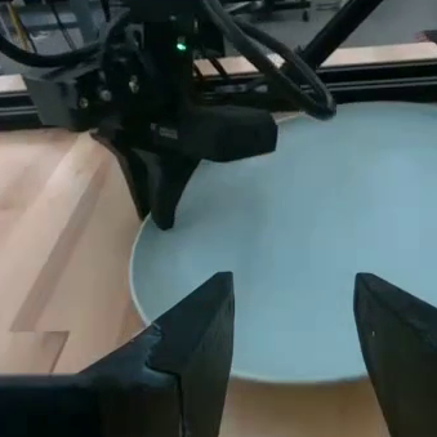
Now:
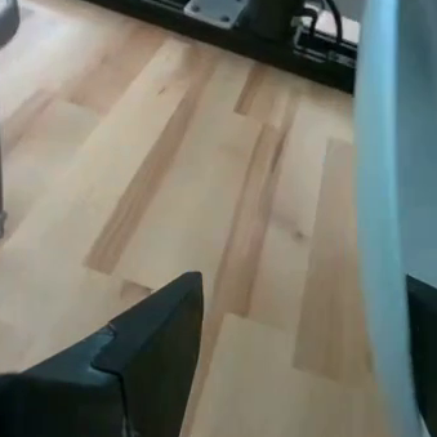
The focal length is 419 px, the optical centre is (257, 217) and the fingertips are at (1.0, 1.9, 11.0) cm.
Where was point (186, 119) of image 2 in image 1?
[98, 189]
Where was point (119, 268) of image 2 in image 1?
[40, 324]
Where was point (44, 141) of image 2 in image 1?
out of view
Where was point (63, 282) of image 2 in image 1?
out of view
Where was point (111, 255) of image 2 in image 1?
[33, 317]
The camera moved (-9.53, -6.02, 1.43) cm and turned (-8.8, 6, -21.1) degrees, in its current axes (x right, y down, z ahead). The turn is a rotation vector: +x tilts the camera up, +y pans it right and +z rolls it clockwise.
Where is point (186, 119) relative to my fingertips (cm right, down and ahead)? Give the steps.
Match in image 1: (98, 189)
Lens distortion: small
Without the rotation = (98, 189) rotated by (8.8, -6, 21.1) degrees = (75, 53)
Shift in x = 75 - 186 = -111 px
Pixels from centre = 75 - 257 = -182 px
Depth = (focal length · move right - pixels from centre · move ahead) / shift = (419 · (-9.53) - (-182) · 1.43) / (-111) = (-3993.07 - (-260.26)) / (-111) = -3732.81 / (-111) = 33.6 cm
Right of the camera = (x - centre x) · depth / focal length = (186 - 257) · 33.6 / 419 = -5.7 cm
Down from the camera = (y - centre y) · depth / focal length = (119 - 217) · 33.6 / 419 = -7.9 cm
Offset = (right, down, depth) - fingertips = (-5.7, -7.9, 33.6) - (1.0, 1.9, 11.0) = (-6.7, -9.8, 22.6) cm
If I closed now, would that point be between the fingertips? no
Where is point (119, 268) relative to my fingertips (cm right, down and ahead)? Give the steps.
Match in image 1: (40, 324)
Lens distortion: small
Without the rotation = (40, 324) rotated by (8.8, -6, 21.1) degrees = (-29, 167)
Shift in x = -29 - 119 = -148 px
Pixels from centre = -29 - 257 = -286 px
Depth = (focal length · move right - pixels from centre · move ahead) / shift = (419 · (-9.53) - (-286) · 1.43) / (-148) = (-3993.07 - (-408.98)) / (-148) = -3584.09 / (-148) = 24.2 cm
Right of the camera = (x - centre x) · depth / focal length = (119 - 257) · 24.2 / 419 = -8.0 cm
Down from the camera = (y - centre y) · depth / focal length = (268 - 217) · 24.2 / 419 = 2.9 cm
Offset = (right, down, depth) - fingertips = (-8.0, 2.9, 24.2) - (1.0, 1.9, 11.0) = (-9.0, 1.0, 13.2) cm
If I closed now, would that point be between the fingertips? no
